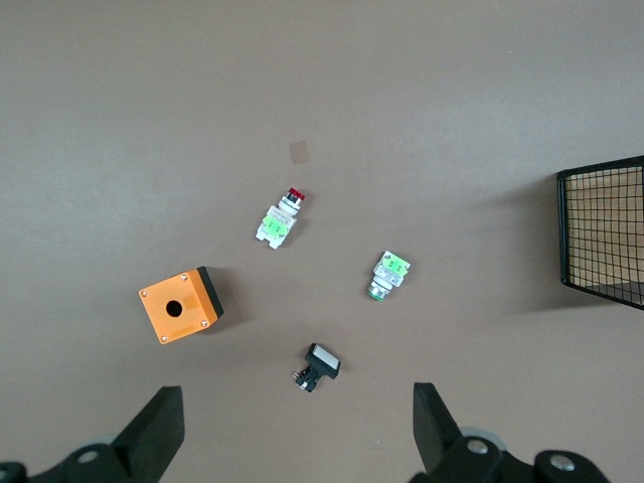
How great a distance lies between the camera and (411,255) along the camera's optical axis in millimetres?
542

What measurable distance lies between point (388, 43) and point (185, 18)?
10.86 inches

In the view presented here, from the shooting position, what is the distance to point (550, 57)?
51.2 cm

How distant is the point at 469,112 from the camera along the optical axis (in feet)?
1.71

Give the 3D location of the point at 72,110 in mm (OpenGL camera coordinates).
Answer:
(-351, 189, -538)

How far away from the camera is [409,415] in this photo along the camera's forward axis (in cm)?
56.4

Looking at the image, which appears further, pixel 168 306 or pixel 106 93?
pixel 106 93

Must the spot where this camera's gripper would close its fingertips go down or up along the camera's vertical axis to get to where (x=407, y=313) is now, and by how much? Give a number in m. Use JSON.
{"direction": "down", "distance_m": 0.033}

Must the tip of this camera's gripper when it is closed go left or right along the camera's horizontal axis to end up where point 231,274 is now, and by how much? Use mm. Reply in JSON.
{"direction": "left", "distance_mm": 122}

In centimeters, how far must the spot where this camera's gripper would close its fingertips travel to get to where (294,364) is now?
41.5

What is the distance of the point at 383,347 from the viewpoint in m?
0.56

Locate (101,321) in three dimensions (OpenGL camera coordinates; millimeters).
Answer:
(-328, -111, -566)

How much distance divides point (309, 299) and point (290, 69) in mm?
315

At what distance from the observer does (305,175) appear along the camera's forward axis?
53.7 centimetres

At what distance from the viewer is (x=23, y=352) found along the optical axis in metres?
0.57

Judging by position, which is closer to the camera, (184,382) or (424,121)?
(424,121)

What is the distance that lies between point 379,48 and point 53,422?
0.72m

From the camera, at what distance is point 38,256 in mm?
560

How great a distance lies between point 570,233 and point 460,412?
0.961ft

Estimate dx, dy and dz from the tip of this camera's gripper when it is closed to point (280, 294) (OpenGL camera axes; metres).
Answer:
(-0.053, -0.006, -0.390)

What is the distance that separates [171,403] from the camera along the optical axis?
0.455ft

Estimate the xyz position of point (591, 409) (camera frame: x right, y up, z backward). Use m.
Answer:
(0.381, -0.234, -0.553)

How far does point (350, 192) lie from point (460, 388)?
32.2cm

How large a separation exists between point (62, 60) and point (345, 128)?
0.40 m

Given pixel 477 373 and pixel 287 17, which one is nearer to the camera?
pixel 287 17
